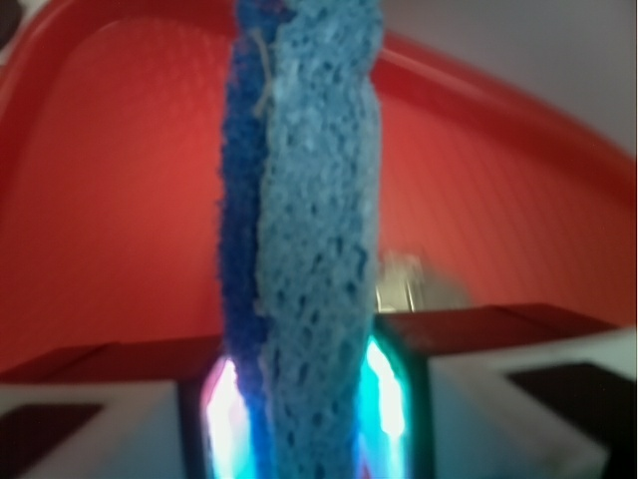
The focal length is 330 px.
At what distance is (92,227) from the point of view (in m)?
0.126

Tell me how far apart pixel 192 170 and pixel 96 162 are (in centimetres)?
3.9

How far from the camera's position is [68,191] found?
0.414ft

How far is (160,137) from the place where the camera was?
12.9cm

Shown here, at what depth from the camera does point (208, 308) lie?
128 mm

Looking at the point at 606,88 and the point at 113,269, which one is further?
the point at 606,88

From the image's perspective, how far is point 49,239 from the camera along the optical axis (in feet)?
0.410

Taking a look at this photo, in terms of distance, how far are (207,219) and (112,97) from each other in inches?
2.53

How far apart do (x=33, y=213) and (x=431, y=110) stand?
168 mm

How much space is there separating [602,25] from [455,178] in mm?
135

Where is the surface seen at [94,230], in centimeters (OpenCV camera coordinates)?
(-8.3, -0.6, 12.6)

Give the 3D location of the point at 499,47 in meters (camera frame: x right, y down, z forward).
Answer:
(0.092, -0.092, 0.144)

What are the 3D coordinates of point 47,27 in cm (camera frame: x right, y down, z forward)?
(-10.3, -8.7, 11.7)

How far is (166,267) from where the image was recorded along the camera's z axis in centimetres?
12.8

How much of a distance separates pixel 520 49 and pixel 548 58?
16 mm

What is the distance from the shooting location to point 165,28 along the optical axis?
131mm

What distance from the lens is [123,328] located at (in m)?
0.126

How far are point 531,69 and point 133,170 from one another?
7.26 inches

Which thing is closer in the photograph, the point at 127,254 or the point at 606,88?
the point at 127,254

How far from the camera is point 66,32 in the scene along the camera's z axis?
4.82 inches
